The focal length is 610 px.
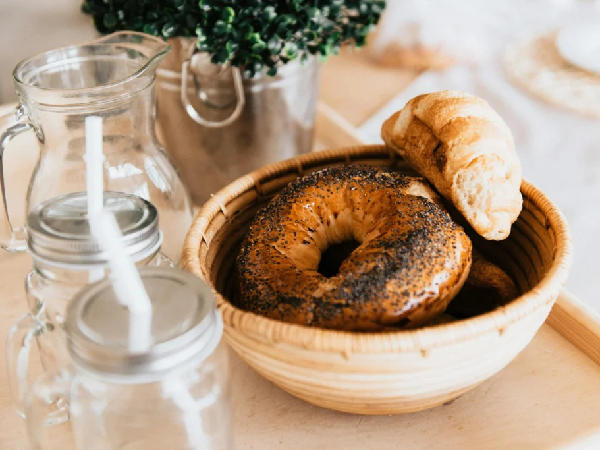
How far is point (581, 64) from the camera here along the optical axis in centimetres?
131

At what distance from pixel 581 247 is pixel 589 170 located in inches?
8.7

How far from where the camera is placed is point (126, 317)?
369mm

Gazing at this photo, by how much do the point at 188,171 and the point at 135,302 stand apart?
0.51 metres

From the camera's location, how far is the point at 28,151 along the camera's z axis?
1034mm

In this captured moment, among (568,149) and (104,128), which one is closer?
(104,128)

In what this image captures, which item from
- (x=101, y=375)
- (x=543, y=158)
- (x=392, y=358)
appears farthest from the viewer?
(x=543, y=158)

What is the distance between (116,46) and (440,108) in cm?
35

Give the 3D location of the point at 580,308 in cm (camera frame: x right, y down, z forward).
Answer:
(29, 9, 63)

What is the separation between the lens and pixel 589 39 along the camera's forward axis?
55.9 inches

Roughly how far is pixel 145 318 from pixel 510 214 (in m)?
0.35

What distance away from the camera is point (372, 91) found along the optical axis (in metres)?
1.42

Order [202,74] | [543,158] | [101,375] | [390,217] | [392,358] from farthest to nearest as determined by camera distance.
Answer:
[543,158] → [202,74] → [390,217] → [392,358] → [101,375]

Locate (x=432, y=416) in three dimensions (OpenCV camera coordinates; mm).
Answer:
(120, 174, 550)

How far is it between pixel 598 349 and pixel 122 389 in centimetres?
46

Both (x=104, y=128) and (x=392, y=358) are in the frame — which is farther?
(x=104, y=128)

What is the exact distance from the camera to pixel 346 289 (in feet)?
1.60

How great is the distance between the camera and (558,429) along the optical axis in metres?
0.53

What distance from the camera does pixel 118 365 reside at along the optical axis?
35 centimetres

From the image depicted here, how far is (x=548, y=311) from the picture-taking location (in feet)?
1.64

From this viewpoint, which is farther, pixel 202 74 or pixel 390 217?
pixel 202 74

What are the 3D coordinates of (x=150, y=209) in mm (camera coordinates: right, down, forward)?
(-119, -12, 487)

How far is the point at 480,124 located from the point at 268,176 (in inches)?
9.0
